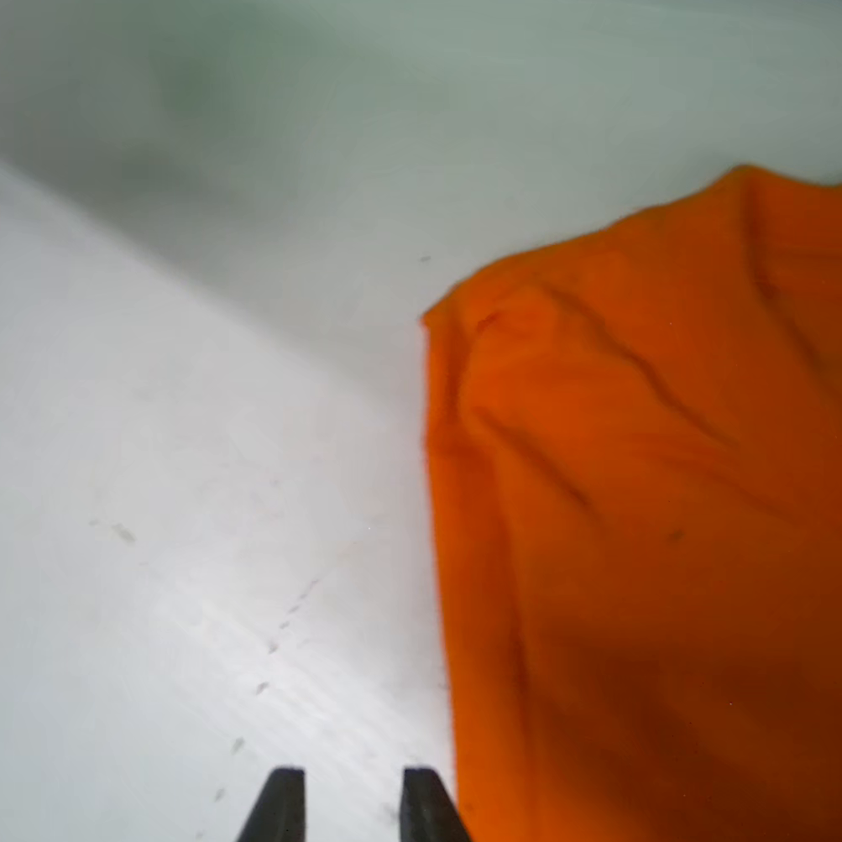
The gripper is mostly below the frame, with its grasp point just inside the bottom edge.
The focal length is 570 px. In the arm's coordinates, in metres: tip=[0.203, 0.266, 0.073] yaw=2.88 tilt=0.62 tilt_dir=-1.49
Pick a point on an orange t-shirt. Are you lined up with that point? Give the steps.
Orange t-shirt: pixel (787, 468)
Spot straight below the gripper: (403, 692)
Error right in the picture ≈ 0.093 m
Error up in the picture ≈ 0.057 m
Picture right, in the arm's axes = (cos(yaw), sin(yaw)) = (cos(2.88), sin(2.88)) = (-0.966, 0.259)
Picture up, in the arm's axes = (-sin(yaw), cos(yaw)) = (-0.259, -0.966)
Move = error right × picture right + error up × picture up = 0.093 × (-0.966, 0.259) + 0.057 × (-0.259, -0.966) = (-0.105, -0.031) m
Goal = tip + move = (0.203, 0.266) + (-0.105, -0.031) = (0.098, 0.235) m
Length of the move = √((-0.105)² + (-0.031)²) = 0.109 m
Lined up (within 0.02 m)? 0.109 ≥ 0.02, so no
